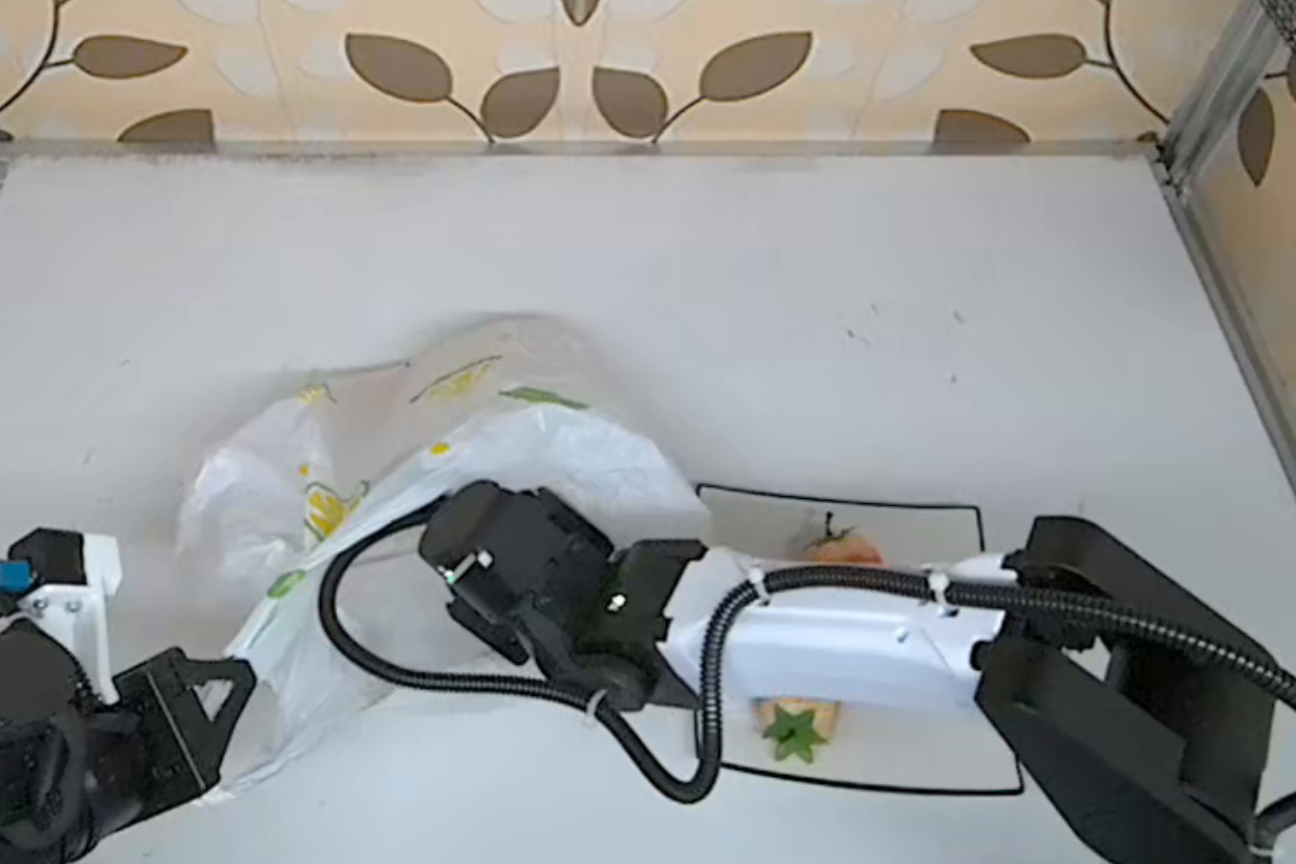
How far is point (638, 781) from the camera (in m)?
0.62
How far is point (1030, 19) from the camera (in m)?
1.14
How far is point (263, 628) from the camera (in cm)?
70.6
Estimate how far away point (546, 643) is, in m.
0.67
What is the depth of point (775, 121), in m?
1.24
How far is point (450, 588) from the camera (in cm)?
69.0
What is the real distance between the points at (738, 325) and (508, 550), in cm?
48.0
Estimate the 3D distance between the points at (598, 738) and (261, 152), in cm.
75.2
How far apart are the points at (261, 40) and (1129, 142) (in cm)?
84.8
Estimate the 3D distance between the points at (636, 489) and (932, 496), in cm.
28.9
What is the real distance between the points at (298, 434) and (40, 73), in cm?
54.3
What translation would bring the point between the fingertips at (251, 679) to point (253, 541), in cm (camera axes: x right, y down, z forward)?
-1.9, -5.4, 10.3
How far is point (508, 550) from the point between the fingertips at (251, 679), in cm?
15.9
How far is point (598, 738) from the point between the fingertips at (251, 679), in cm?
19.4
